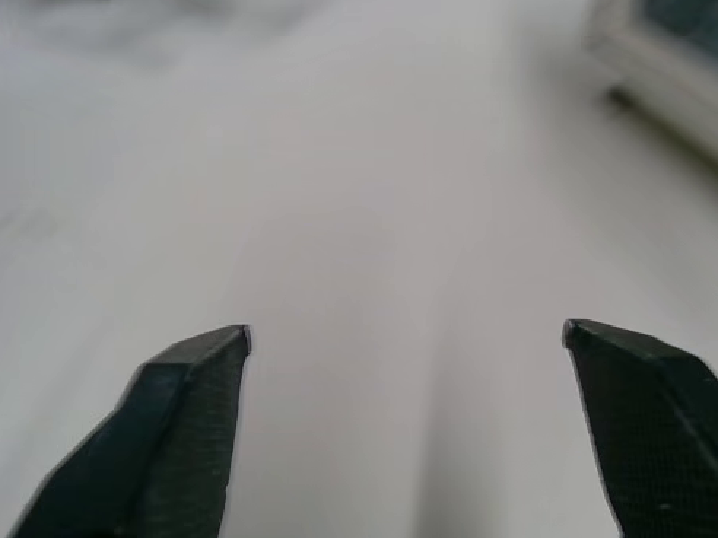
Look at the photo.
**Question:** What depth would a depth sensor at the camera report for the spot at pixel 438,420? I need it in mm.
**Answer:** 178mm.

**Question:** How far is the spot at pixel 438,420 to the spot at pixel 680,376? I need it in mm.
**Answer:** 116mm.

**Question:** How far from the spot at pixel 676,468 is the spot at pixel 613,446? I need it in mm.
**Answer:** 16mm.

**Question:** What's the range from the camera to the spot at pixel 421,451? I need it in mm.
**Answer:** 172mm.

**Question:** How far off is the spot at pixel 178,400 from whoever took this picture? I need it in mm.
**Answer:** 69mm.

